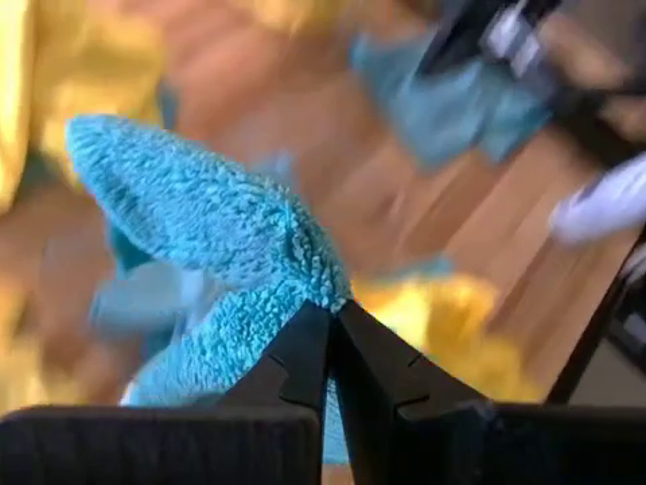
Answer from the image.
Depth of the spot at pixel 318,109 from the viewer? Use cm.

52.3 cm

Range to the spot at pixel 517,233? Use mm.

548 mm

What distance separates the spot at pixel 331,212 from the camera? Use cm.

48.3 cm

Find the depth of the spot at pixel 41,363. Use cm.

33.8 cm

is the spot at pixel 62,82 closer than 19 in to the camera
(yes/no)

yes

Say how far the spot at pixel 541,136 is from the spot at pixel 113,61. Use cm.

54.1 cm

